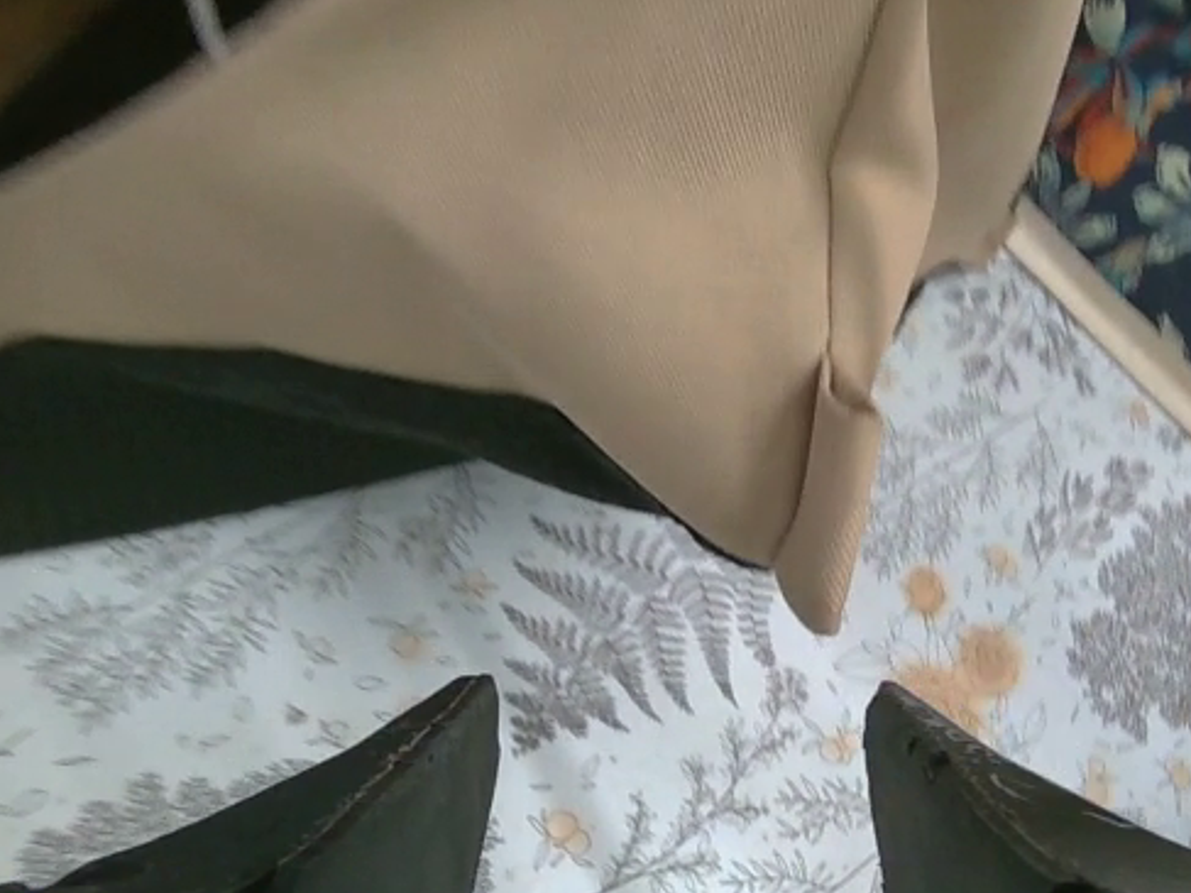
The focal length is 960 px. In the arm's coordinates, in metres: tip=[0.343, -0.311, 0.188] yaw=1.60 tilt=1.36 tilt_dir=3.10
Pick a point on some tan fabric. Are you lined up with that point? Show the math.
Tan fabric: pixel (639, 206)
Where the gripper would land, going straight down: (496, 890)
Error right in the image ≈ -0.020 m, ignoring height (the point only appears right of the landing spot because of the viewpoint)
Error up in the image ≈ 0.060 m
Image right, in the arm's axes = (cos(yaw), sin(yaw)) = (cos(1.60), sin(1.60)) = (-0.029, 1.000)
Image up, in the arm's axes = (-sin(yaw), cos(yaw)) = (-1.000, -0.029)
Move = error right × image right + error up × image up = -0.020 × (-0.029, 1.000) + 0.060 × (-1.000, -0.029) = (-0.059, -0.022) m
Target = tip + move = (0.343, -0.311) + (-0.059, -0.022) = (0.284, -0.333) m
Distance to move = √((-0.059)² + (-0.022)²) = 0.063 m
Lined up (within 0.02 m)? 0.063 ≥ 0.02, so no
